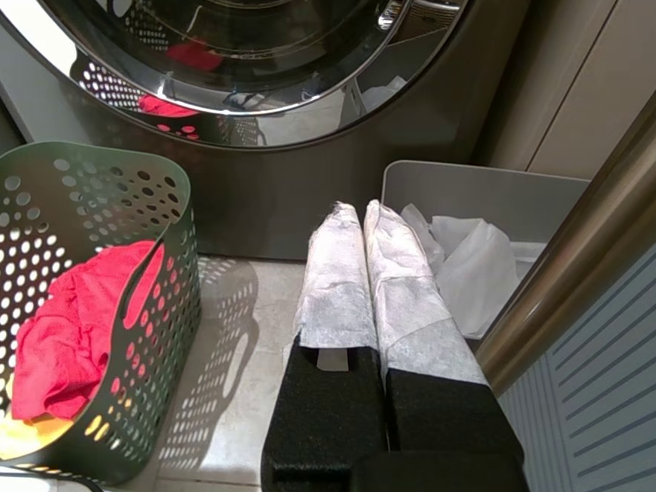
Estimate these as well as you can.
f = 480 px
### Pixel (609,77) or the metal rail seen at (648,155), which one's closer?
the metal rail seen at (648,155)

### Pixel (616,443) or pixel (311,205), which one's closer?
pixel (616,443)

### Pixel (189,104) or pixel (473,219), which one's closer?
pixel (189,104)

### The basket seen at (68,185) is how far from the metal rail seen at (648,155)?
I'd say 709 millimetres.

